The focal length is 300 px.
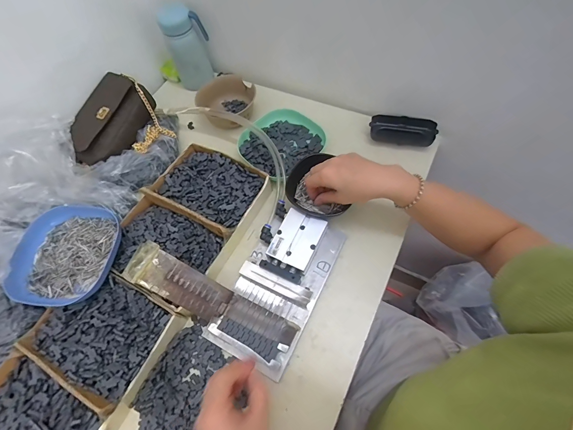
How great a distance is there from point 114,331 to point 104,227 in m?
0.150

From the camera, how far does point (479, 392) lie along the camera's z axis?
0.263 metres

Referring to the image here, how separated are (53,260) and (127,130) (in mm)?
247

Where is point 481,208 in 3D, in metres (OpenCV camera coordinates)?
(0.250, -0.008, 0.380)

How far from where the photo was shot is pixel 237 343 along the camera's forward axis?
38.3 cm

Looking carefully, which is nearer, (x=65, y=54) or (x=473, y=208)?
(x=473, y=208)

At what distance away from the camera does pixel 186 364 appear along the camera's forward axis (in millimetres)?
391

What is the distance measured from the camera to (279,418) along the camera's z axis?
359 mm

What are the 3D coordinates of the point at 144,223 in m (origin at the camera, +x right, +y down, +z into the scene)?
(-0.218, 0.013, 0.452)

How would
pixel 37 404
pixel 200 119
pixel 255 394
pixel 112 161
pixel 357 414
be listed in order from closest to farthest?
pixel 255 394 → pixel 37 404 → pixel 357 414 → pixel 112 161 → pixel 200 119

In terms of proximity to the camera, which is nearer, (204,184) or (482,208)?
(482,208)

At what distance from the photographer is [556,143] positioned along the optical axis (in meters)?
0.374

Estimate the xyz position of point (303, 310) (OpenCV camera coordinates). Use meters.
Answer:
(0.024, 0.130, 0.404)

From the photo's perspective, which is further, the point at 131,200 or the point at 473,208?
the point at 131,200

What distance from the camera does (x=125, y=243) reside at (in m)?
0.440

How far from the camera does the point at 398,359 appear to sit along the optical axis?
0.507 m

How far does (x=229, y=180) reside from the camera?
0.484 m

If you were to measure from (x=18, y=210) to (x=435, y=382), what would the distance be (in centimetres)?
59.7

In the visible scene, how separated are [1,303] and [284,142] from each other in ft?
1.582

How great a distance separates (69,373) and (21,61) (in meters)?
0.503

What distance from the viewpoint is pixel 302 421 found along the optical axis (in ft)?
1.167

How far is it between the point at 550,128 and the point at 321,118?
0.350 m

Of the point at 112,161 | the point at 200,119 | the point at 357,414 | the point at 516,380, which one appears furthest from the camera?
the point at 200,119
